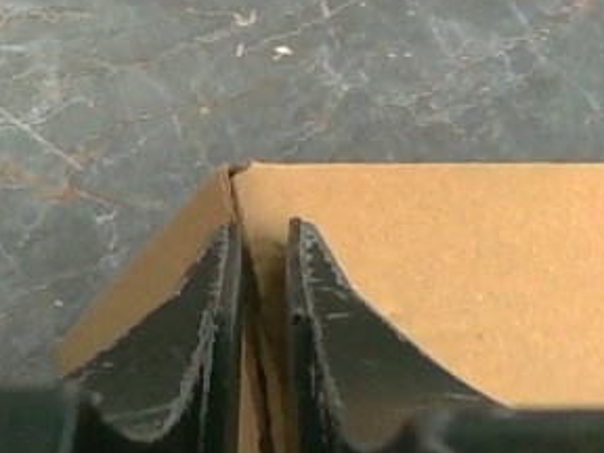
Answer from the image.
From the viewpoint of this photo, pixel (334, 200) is 0.161 m away.
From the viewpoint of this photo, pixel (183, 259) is 0.180 m away.
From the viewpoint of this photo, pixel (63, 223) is 0.325 m away.
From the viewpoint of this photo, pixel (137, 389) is 0.080 m away.
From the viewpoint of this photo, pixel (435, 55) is 0.445 m away.
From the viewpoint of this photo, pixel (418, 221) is 0.167 m away.
